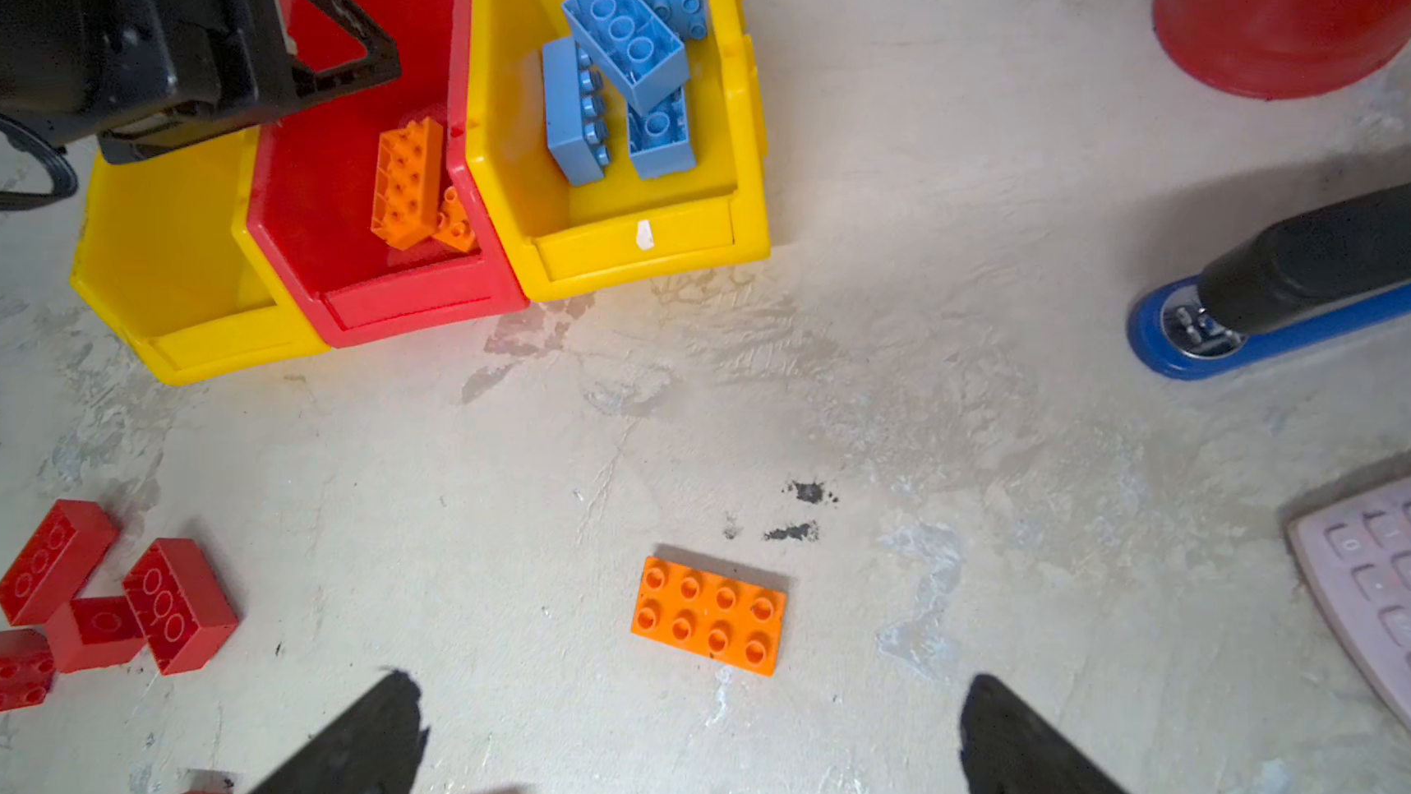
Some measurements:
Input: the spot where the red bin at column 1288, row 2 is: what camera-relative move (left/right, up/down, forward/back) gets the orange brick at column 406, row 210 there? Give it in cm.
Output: Right: 37.8 cm; up: 3.8 cm; back: 10.6 cm
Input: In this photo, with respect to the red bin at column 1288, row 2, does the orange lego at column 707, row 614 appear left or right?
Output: Left
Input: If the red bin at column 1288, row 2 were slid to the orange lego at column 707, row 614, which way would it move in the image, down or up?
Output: Down
